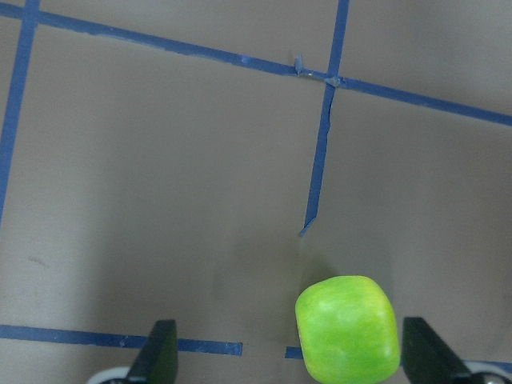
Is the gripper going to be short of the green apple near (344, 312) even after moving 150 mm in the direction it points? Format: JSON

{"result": false}

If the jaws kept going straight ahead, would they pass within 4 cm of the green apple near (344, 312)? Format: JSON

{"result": false}

